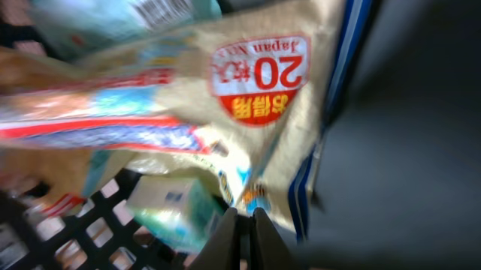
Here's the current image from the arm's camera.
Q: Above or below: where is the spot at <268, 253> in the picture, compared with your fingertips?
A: Below.
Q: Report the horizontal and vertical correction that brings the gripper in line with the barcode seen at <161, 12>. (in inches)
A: 1.5 inches left; 2.9 inches up.
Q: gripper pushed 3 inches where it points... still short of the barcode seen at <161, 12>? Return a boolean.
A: False
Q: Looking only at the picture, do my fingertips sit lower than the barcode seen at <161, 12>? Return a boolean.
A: True.
